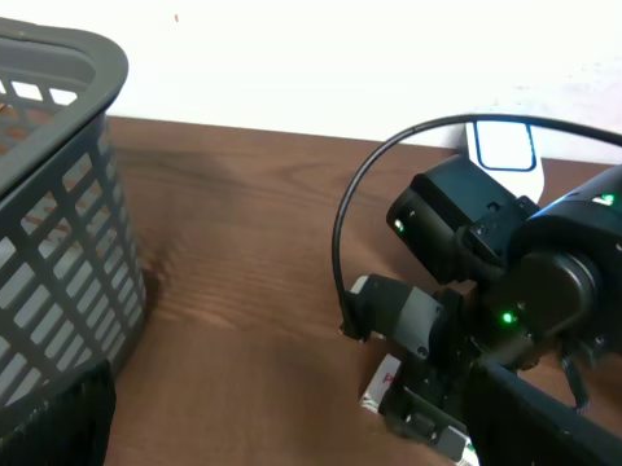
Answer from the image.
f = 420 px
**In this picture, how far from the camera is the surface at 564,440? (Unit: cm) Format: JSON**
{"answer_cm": 6.4}

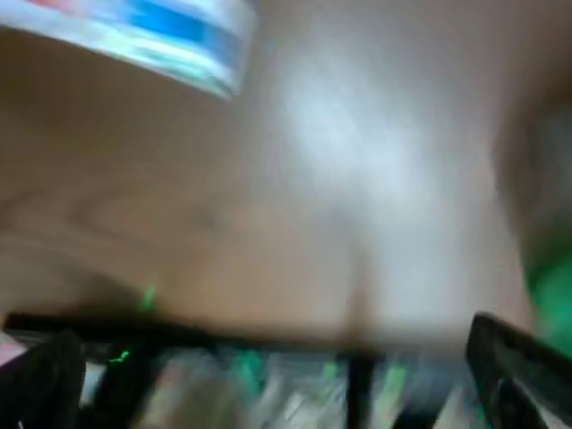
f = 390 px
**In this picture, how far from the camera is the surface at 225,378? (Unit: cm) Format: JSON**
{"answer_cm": 43.0}

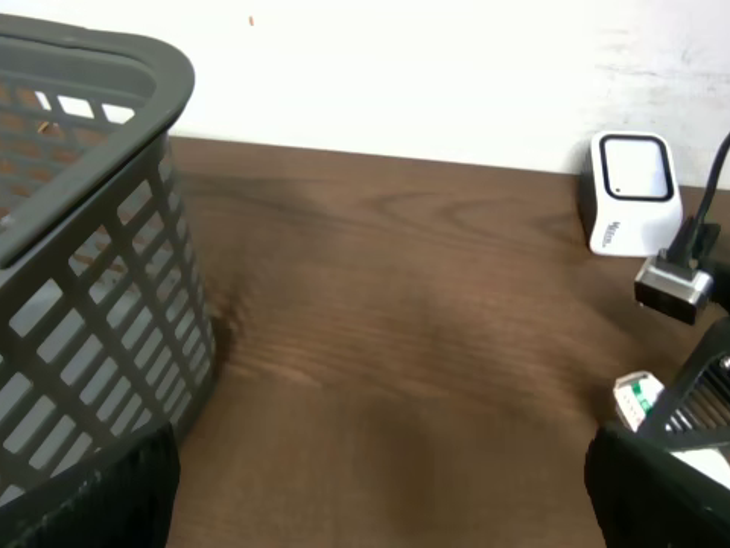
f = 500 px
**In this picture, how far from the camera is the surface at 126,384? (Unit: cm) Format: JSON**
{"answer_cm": 29.8}

